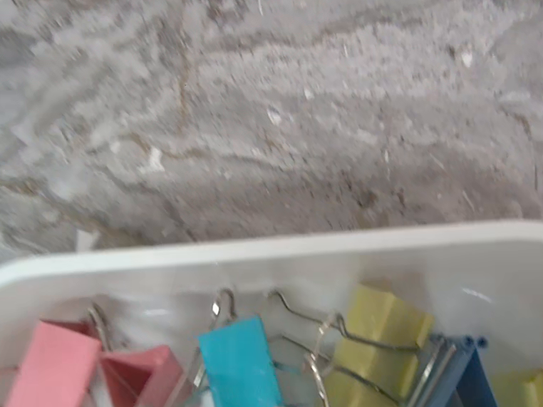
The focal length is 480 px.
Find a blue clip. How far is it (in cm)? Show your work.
Position in the image: (234, 347)
Endpoints: (213, 399), (277, 383)
Apparent size = sqrt((277 - 213)^2 + (399 - 383)^2) = 66 px
True size: about 2.4 cm
Distance = focal length * true size / apparent size = 480 * 2.4 / 66 = 17.5 cm
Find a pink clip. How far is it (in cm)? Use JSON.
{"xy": [53, 376], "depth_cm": 17.6}
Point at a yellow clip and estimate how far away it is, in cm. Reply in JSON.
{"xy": [529, 397], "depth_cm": 18.4}
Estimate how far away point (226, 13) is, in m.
0.238
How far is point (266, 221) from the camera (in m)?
0.221
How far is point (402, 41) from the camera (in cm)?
23.2
